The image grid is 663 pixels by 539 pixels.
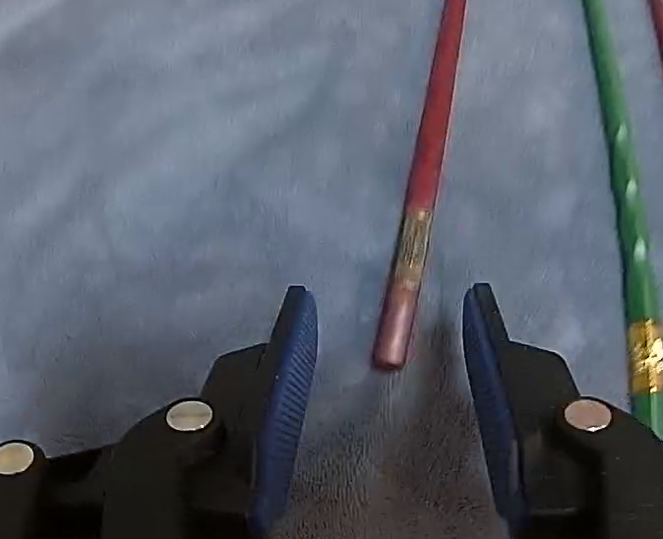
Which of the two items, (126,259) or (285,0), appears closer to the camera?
(126,259)

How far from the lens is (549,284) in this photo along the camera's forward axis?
0.151 meters

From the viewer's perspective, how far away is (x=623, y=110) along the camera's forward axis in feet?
0.542

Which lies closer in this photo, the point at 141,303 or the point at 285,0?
the point at 141,303

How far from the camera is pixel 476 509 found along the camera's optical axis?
0.134 meters

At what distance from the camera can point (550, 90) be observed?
0.169m

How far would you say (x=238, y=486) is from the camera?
76 millimetres

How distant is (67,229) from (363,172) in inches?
3.17

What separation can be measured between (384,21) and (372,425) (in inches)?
4.62

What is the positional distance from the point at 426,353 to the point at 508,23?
10.9 cm

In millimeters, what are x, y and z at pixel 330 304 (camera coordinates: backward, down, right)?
(-147, 9, 0)

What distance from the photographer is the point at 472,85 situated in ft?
0.551

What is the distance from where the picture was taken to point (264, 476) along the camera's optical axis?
0.259ft

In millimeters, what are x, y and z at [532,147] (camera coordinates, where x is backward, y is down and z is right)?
(-163, -34, 57)

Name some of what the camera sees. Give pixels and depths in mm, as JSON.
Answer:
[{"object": "dark red chopstick", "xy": [441, 135], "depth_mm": 161}, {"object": "blue-covered worktop", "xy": [91, 95], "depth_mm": 160}]

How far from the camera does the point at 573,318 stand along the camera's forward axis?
0.487 feet

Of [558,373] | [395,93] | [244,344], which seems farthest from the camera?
[395,93]

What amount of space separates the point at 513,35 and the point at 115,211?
131 mm
